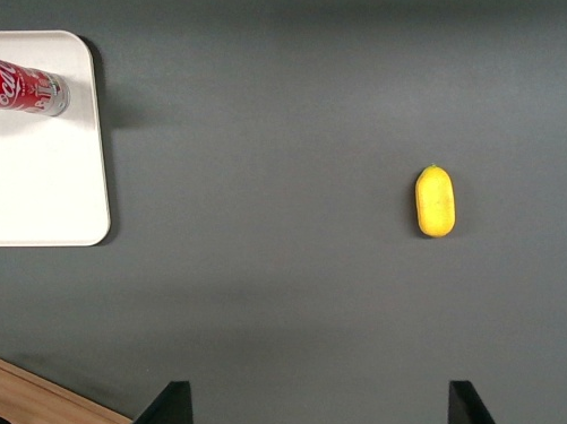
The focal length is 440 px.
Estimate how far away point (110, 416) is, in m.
0.610
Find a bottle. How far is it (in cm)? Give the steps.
Location: (18, 86)
Opposite edges: (18, 110), (24, 67)
Size in the image = √((24 − 18)² + (110 − 67)²) = 43 px
True size ≈ 5.0 cm
Depth = focal length × true size ÷ size in the image = 440 × 5.0 ÷ 43 = 51.2 cm
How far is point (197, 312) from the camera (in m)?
0.599
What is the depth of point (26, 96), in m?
0.481
